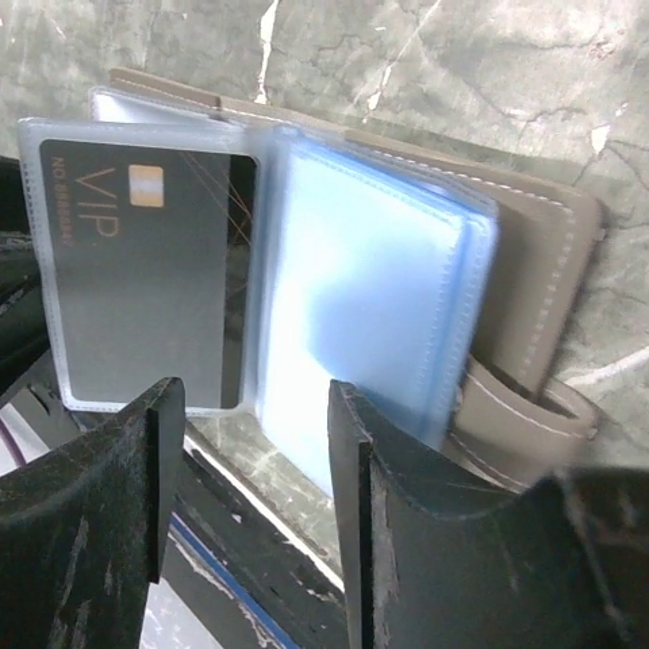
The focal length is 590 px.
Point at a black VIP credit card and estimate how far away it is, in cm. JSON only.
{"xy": [150, 206], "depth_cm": 15.4}
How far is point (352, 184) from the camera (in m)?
0.129
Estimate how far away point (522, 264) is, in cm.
12.4
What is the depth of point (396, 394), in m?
0.139
